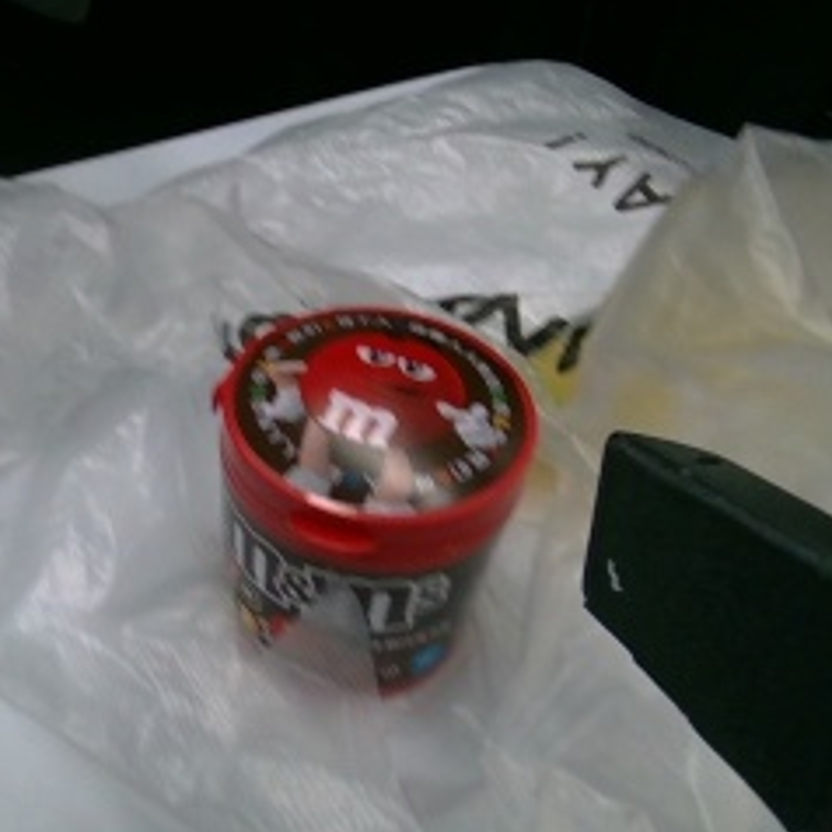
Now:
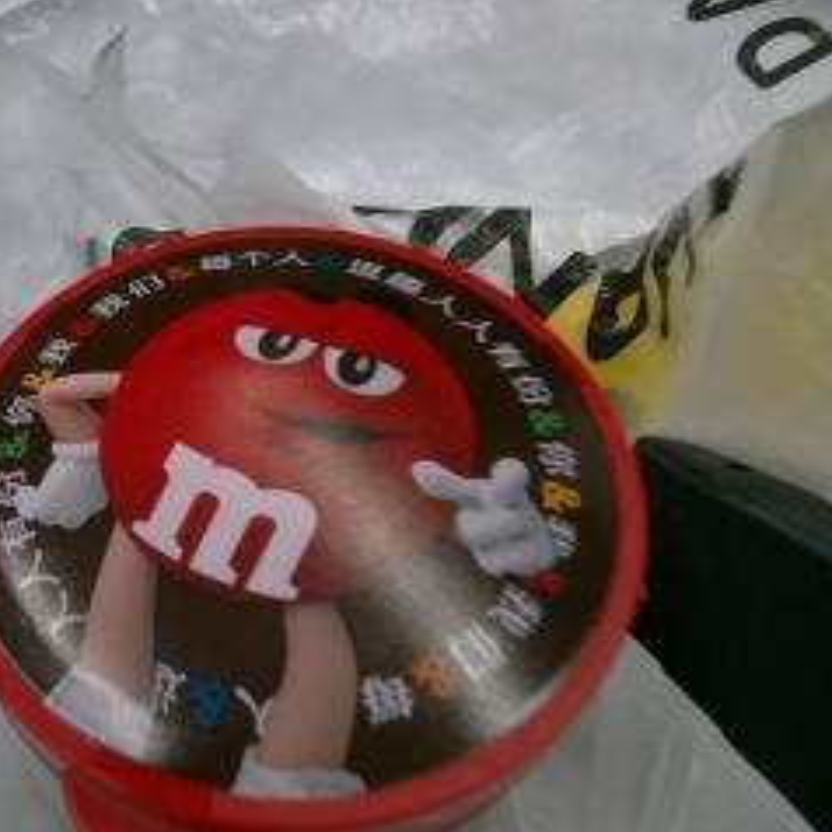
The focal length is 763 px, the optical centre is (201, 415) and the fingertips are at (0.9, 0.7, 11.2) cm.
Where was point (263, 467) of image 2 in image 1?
[372, 401]
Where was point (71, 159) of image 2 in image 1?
[215, 266]
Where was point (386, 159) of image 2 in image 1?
[425, 275]
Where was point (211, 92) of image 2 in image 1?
[310, 229]
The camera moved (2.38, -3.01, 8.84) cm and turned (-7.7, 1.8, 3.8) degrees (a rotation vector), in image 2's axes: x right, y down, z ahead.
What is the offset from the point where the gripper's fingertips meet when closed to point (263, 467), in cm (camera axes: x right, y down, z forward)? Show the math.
In image 1: (372, 401)
Lens distortion: small
Corrected for the turn = (372, 401) rotated by (7.7, -1.8, -3.8) degrees = (344, 287)
Parallax in y = 287 − 467 = -180 px
Pixels from centre = 287 − 415 = -128 px
Depth = (focal length × move down − pixels from centre × move ahead) / parallax = (763 × (-3.01) − (-128) × 8.84) / (-180) = (-2296.63 − (-1131.52)) / (-180) = -1165.11 / (-180) = 6.5 cm
Right of the camera = (x − centre x) × depth / focal length = (263 − 201) × 6.5 / 763 = 0.5 cm
Down from the camera = (y − centre y) × depth / focal length = (467 − 415) × 6.5 / 763 = 0.4 cm
Offset = (right, down, depth) − fingertips = (0.5, 0.4, 6.5) − (0.9, 0.7, 11.2) = (-0.4, -0.3, -4.7) cm
Would the fingertips close on that exact spot? maybe
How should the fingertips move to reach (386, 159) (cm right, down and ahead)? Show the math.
In image 1: (425, 275)
Lens distortion: small
Corrected for the turn = (425, 275) rotated by (7.7, -1.8, -3.8) degrees = (393, 153)
Parallax in x = 393 − 386 = 7 px, too small to triangulate
Depth ≈ 17.1 cm
Right of the camera = (x − centre x) × depth / focal length = (386 − 201) × 17.1 / 763 = 4.1 cm
Down from the camera = (y − centre y) × depth / focal length = (159 − 415) × 17.1 / 763 = -5.7 cm
Offset = (right, down, depth) − fingertips = (4.1, -5.7, 17.1) − (0.9, 0.7, 11.2) = (3.2, -6.4, 5.9) cm
Would the fingertips close on that exact spot? no
